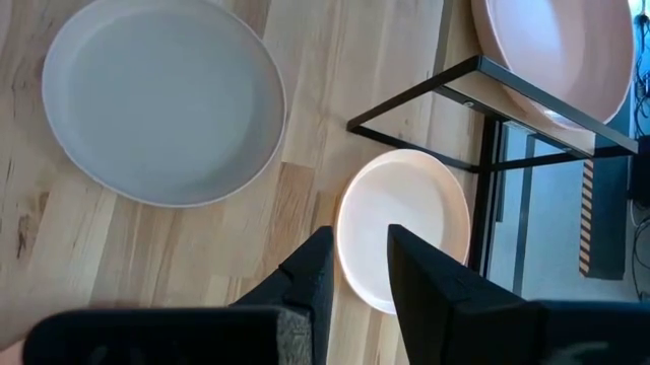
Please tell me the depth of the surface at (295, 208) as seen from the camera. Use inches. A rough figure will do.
13

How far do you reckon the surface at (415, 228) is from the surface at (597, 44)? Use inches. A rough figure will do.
10

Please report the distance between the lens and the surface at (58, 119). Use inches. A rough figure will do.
10

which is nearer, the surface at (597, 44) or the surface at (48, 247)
surface at (48, 247)

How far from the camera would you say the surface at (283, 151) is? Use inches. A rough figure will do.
13

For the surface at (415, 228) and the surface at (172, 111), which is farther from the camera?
surface at (415, 228)

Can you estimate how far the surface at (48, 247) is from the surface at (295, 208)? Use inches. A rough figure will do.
8

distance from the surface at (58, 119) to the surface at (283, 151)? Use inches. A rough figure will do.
7

